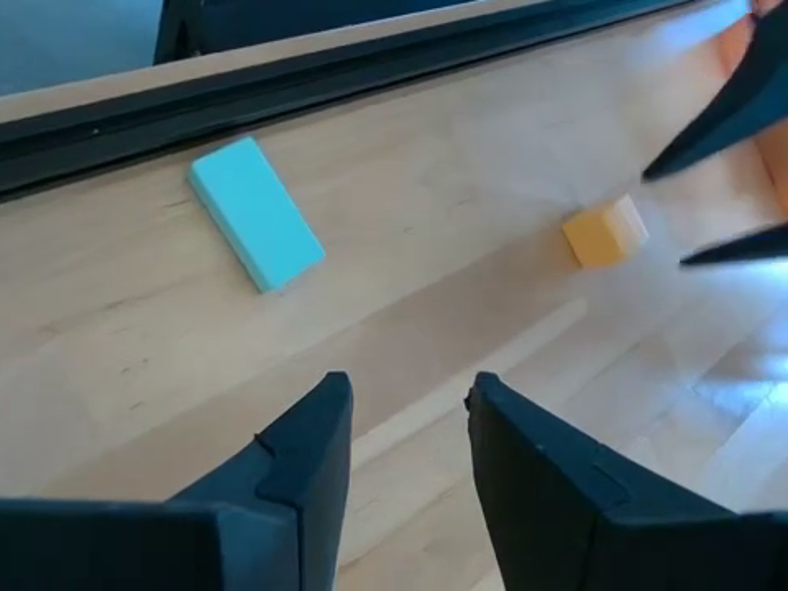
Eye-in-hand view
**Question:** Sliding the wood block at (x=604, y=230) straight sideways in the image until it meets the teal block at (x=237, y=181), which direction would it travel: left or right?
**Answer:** left

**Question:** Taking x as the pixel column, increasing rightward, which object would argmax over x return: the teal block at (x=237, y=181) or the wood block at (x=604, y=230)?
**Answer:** the wood block

